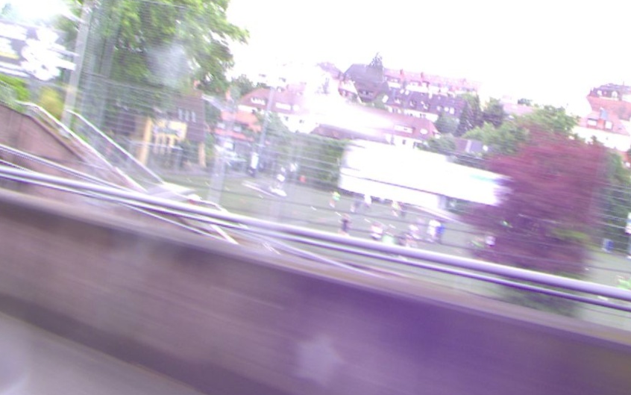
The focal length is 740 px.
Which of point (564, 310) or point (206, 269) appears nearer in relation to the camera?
point (564, 310)

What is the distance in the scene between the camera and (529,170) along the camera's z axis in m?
20.7

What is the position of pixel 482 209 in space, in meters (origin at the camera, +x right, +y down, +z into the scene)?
(4.97, 0.36, 21.30)

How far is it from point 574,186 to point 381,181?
6.43m

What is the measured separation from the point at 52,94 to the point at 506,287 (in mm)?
17624

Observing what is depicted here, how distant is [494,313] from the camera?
22226 mm

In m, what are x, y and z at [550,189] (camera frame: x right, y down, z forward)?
(6.50, -0.19, 19.63)

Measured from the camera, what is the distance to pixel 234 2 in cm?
6584

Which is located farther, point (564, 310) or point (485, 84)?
point (485, 84)

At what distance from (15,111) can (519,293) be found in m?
19.7

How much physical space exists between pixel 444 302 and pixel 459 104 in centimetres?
618

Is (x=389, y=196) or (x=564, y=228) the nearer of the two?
(x=564, y=228)

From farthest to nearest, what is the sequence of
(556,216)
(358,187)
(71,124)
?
(71,124) → (358,187) → (556,216)

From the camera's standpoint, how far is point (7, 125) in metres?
25.0

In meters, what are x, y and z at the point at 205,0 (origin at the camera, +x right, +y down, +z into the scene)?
(-9.34, -16.57, 65.77)

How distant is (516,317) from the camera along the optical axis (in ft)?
69.9

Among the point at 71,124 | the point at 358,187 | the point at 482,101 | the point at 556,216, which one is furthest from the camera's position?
the point at 71,124

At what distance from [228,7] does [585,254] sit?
159 feet

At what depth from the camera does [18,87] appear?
2935cm

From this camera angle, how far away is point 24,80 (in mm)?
29283

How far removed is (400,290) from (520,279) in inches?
178

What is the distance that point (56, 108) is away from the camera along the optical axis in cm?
2828

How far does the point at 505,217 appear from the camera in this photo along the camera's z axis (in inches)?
821
